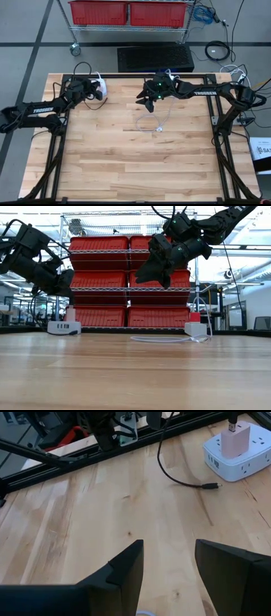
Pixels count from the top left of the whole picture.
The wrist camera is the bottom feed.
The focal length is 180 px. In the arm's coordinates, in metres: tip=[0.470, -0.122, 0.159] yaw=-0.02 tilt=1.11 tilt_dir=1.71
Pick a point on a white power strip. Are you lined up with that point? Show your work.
White power strip: pixel (241, 454)
Where the gripper would land, going straight down: (198, 613)
Gap right in the image: about 0.115 m
Gap up in the image: about 0.226 m
Image right, in the arm's axes = (cos(yaw), sin(yaw)) = (cos(-0.02), sin(-0.02)) = (1.000, -0.020)
Image up, in the arm's axes = (-sin(yaw), cos(yaw)) = (0.020, 1.000)
Move = gap right * image right + gap up * image up = 0.115 * (1.000, -0.020) + 0.226 * (0.020, 1.000) = (0.120, 0.224) m
New position = tip + move = (0.470, -0.122) + (0.120, 0.224) = (0.590, 0.102) m
Length of the move = sqrt(0.120^2 + 0.224^2) = 0.254 m
Lined up (within 0.02 m)? 0.254 >= 0.02, so no
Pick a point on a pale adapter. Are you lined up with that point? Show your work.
Pale adapter: pixel (235, 437)
Where the gripper would land, going straight down: (198, 613)
Gap right in the image: about 0.105 m
Gap up in the image: about 0.224 m
Image right, in the arm's axes = (cos(yaw), sin(yaw)) = (cos(-0.02), sin(-0.02)) = (1.000, -0.020)
Image up, in the arm's axes = (-sin(yaw), cos(yaw)) = (0.020, 1.000)
Move = gap right * image right + gap up * image up = 0.105 * (1.000, -0.020) + 0.224 * (0.020, 1.000) = (0.109, 0.222) m
New position = tip + move = (0.470, -0.122) + (0.109, 0.222) = (0.579, 0.100) m
Length of the move = sqrt(0.109^2 + 0.222^2) = 0.247 m
Lined up (within 0.02 m)? 0.247 >= 0.02, so no
